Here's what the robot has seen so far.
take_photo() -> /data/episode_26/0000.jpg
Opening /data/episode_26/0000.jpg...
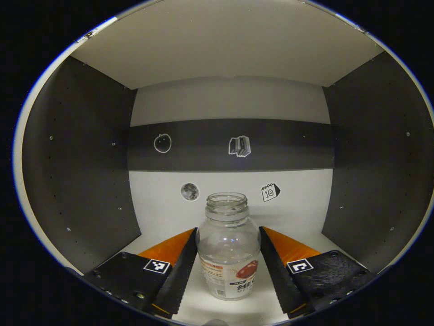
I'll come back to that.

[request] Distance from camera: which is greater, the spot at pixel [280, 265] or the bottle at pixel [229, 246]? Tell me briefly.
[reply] Farther: the bottle at pixel [229, 246]
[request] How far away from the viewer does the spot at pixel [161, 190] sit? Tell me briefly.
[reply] It's roughly 27.0 centimetres from the lens.
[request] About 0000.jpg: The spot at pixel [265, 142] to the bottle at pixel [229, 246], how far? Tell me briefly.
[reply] approx 20.6 centimetres
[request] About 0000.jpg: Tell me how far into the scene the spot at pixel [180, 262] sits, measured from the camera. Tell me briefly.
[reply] Roughly 8.0 centimetres from the viewpoint.
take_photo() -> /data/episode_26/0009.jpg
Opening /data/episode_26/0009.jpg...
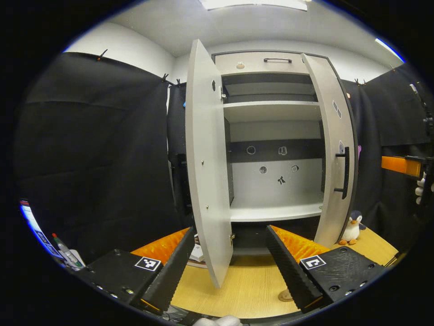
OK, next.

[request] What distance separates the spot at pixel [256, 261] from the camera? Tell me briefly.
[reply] That's 51.7 centimetres.
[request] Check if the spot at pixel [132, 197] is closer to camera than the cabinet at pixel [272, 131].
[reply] Nope.
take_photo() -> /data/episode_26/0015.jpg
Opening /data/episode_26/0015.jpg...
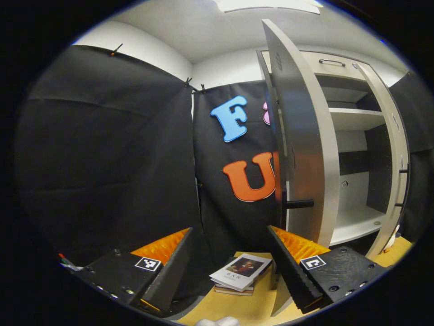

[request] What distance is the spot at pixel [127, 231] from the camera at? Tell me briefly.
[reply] I'd estimate 51.4 centimetres.
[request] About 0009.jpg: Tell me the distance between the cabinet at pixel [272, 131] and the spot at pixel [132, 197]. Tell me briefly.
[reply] Roughly 92.5 centimetres in a straight line.
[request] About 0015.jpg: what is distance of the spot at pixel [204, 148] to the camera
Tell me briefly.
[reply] It's roughly 99.1 centimetres from the lens.
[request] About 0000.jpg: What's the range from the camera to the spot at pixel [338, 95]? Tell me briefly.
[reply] Close to 19.3 centimetres.
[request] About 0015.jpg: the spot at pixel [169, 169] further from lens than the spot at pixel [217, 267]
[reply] Nope.
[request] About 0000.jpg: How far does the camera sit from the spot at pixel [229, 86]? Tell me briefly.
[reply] Close to 24.9 centimetres.
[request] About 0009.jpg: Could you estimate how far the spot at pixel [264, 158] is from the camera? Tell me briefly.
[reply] 68.0 centimetres or so.
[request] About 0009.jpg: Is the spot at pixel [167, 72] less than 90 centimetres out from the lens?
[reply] Nope.
